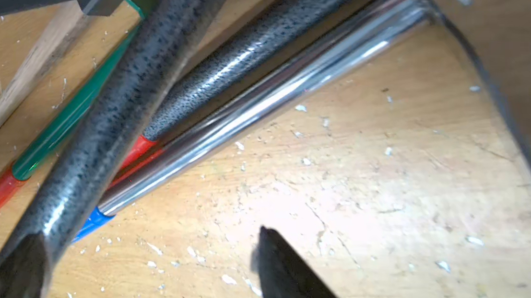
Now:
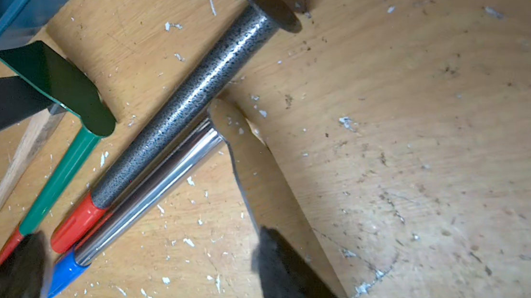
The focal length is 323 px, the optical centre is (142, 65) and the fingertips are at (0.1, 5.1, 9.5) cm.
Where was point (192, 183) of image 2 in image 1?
[303, 108]
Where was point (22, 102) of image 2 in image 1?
out of view
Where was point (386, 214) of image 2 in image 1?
out of view
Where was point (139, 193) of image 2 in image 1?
[217, 122]
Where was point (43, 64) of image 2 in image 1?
out of view
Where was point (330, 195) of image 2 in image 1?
out of view
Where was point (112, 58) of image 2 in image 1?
out of view
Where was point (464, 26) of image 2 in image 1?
out of view
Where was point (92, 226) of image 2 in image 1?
[129, 166]
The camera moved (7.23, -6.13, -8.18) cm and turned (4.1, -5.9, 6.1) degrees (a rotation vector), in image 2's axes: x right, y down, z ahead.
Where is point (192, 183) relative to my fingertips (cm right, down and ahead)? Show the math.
In image 1: (303, 108)
Lens distortion: small
Without the rotation = (303, 108) rotated by (-4.1, 5.9, -6.1) degrees = (354, 115)
Parallax in x = 354 − 192 = 162 px
Pixels from centre = 354 − 142 = 212 px
Depth = (focal length × move right − pixels from centre × move ahead) / parallax = (323 × 7.23 − 212 × (-8.18)) / 162 = (2335.29 − (-1734.16)) / 162 = 4069.45 / 162 = 25.1 cm
Right of the camera ≈ 3.9 cm
Down from the camera ≈ 8.6 cm
Offset = (right, down, depth) − fingertips = (3.9, 8.6, 25.1) − (0.1, 5.1, 9.5) = (3.8, 3.5, 15.6) cm
Between the fingers? no
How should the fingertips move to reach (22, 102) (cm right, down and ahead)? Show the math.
In image 1: out of view, so can't triangulate
Estimated depth ≈ 29.3 cm
Right of the camera ≈ -10.9 cm
Down from the camera ≈ 3.1 cm
Offset = (right, down, depth) − fingertips = (-10.9, 3.1, 29.3) − (0.1, 5.1, 9.5) = (-11.0, -2.0, 19.8) cm
Between the fingers? no
